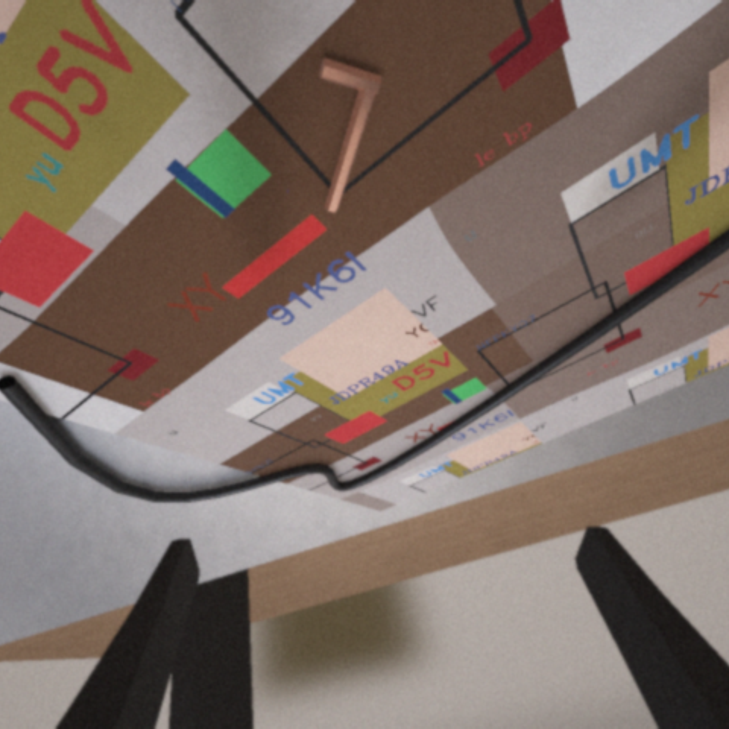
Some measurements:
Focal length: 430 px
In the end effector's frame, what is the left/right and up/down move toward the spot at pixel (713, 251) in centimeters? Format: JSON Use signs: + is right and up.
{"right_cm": 13.0, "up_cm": 5.1}

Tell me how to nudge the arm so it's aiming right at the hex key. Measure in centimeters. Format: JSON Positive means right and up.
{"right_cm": -0.7, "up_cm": 9.5}

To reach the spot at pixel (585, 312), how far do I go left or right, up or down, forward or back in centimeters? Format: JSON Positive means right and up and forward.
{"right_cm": 9.5, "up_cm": 2.2, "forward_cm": 10.0}

